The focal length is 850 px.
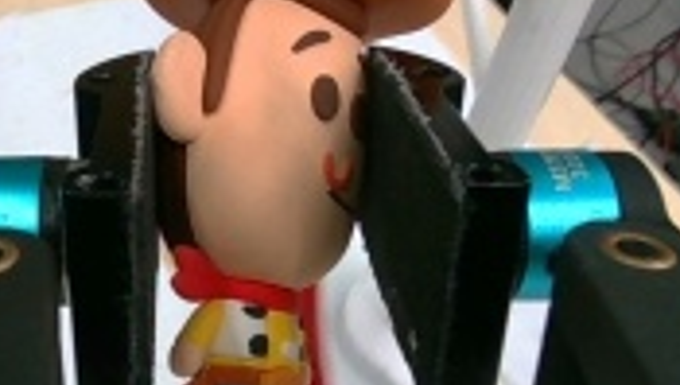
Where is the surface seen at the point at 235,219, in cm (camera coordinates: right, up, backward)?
(-1.3, -0.3, -10.5)

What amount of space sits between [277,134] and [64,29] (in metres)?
0.41

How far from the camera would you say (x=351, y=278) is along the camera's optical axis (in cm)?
39.7

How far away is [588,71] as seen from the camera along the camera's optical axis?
1.64 m

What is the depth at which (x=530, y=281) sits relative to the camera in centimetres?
8.8

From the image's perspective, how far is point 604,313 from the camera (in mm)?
70

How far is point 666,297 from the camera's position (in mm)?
72

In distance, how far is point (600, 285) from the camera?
72mm

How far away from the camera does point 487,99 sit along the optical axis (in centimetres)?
27.0

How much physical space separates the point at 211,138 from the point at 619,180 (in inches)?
1.82

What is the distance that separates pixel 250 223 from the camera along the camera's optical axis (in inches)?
4.13

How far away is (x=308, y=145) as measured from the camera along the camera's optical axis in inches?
4.24

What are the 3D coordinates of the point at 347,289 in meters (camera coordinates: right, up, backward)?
(0.002, -0.044, -0.392)

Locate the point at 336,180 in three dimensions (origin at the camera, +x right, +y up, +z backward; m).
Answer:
(-0.001, 0.002, -0.110)

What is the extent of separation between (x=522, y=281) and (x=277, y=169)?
0.03 m
